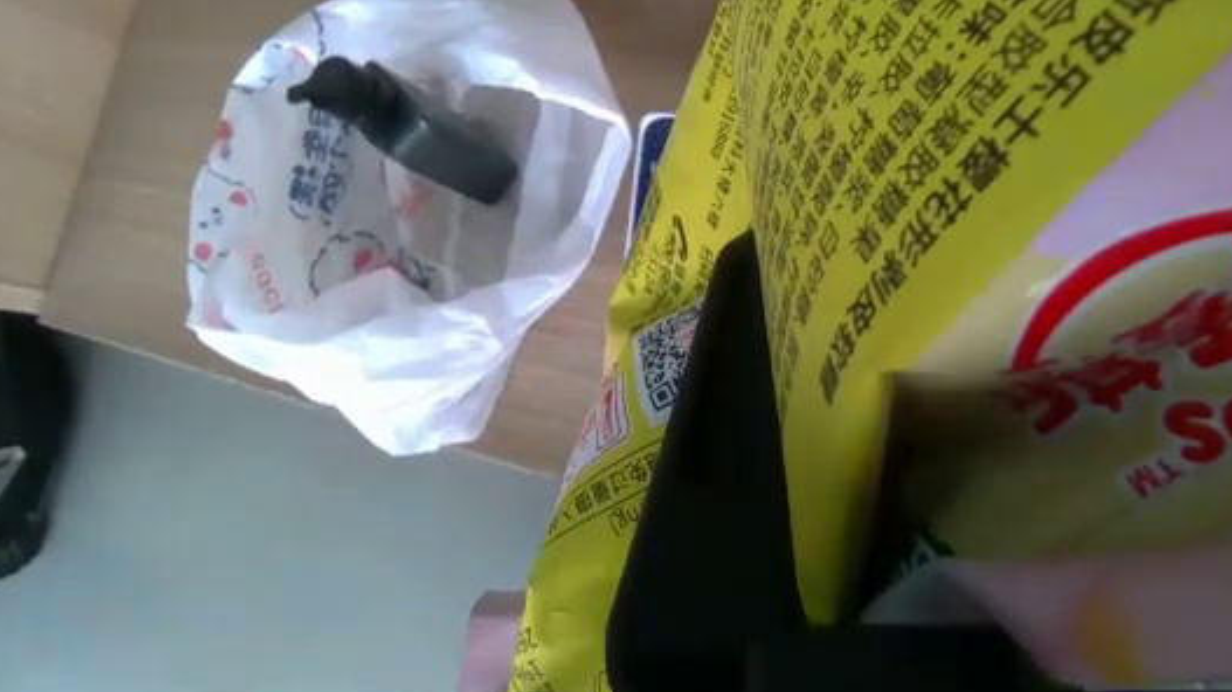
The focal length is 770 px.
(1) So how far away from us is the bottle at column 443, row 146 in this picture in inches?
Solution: 17.5 in
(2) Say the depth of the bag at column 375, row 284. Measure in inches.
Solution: 19.3 in
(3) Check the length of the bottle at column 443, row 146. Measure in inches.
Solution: 5.2 in
